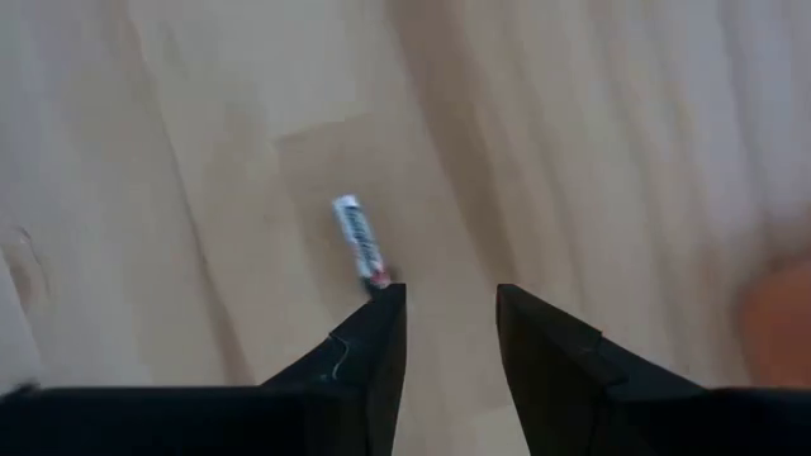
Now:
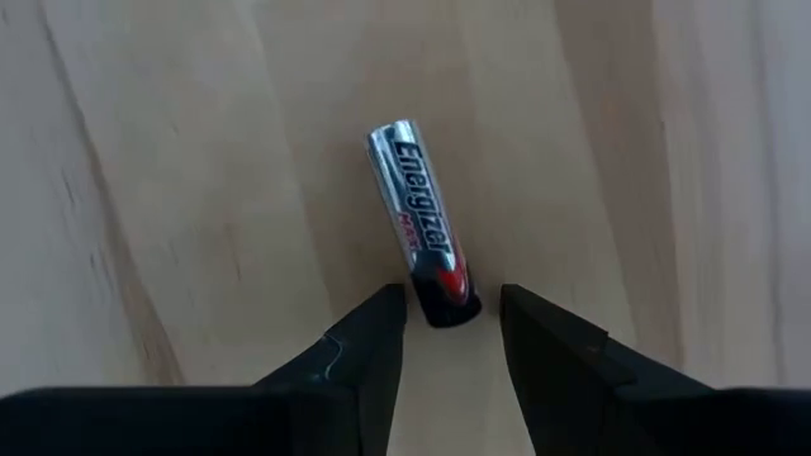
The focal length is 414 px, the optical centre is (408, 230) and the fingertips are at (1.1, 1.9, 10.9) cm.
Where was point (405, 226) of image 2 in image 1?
[354, 249]
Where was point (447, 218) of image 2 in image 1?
[375, 241]
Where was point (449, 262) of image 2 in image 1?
[378, 268]
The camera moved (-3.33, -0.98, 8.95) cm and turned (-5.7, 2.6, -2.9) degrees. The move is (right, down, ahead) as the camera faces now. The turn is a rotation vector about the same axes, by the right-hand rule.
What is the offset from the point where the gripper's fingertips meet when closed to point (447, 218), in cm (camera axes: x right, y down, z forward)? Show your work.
Match in image 1: (375, 241)
Lens distortion: small
Without the rotation = (375, 241) rotated by (5.7, -2.6, 2.9) degrees = (356, 198)
Shift in x = 356 - 447 = -91 px
Pixels from centre = 356 - 408 = -52 px
Depth = (focal length * move right - pixels from centre * move ahead) / shift = (414 * (-3.33) - (-52) * 8.95) / (-91) = (-1378.62 - (-465.4)) / (-91) = -913.22 / (-91) = 10.0 cm
Right of the camera = (x - centre x) * depth / focal length = (447 - 408) * 10.0 / 414 = 0.9 cm
Down from the camera = (y - centre y) * depth / focal length = (218 - 230) * 10.0 / 414 = -0.3 cm
Offset = (right, down, depth) - fingertips = (0.9, -0.3, 10.0) - (1.1, 1.9, 10.9) = (-0.2, -2.2, -0.9) cm
Between the fingers? no
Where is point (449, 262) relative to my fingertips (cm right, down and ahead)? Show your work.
Match in image 1: (378, 268)
Lens distortion: small
Without the rotation = (378, 268) rotated by (5.7, -2.6, 2.9) degrees = (358, 225)
Shift in x = 358 - 449 = -91 px
Pixels from centre = 358 - 408 = -50 px
Depth = (focal length * move right - pixels from centre * move ahead) / shift = (414 * (-3.33) - (-50) * 8.95) / (-91) = (-1378.62 - (-447.5)) / (-91) = -931.12 / (-91) = 10.2 cm
Right of the camera = (x - centre x) * depth / focal length = (449 - 408) * 10.2 / 414 = 1.0 cm
Down from the camera = (y - centre y) * depth / focal length = (262 - 230) * 10.2 / 414 = 0.8 cm
Offset = (right, down, depth) - fingertips = (1.0, 0.8, 10.2) - (1.1, 1.9, 10.9) = (-0.1, -1.1, -0.7) cm
Between the fingers? maybe
